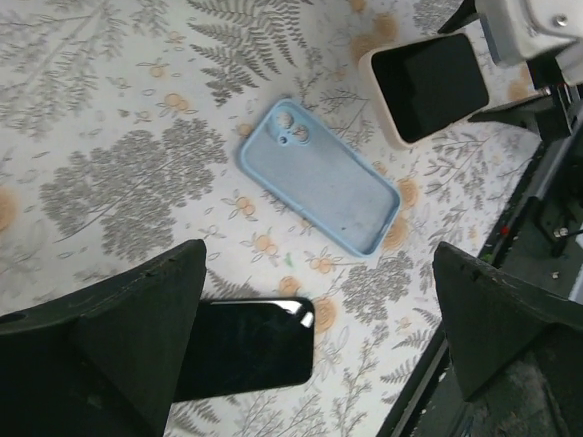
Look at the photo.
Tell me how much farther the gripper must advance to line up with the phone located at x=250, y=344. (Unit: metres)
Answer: Approximately 0.028 m.
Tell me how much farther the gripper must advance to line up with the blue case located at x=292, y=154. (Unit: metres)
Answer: Approximately 0.167 m.
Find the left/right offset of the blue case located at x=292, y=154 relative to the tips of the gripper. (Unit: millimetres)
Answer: 24 mm left.
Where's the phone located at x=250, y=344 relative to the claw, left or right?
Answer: Left.
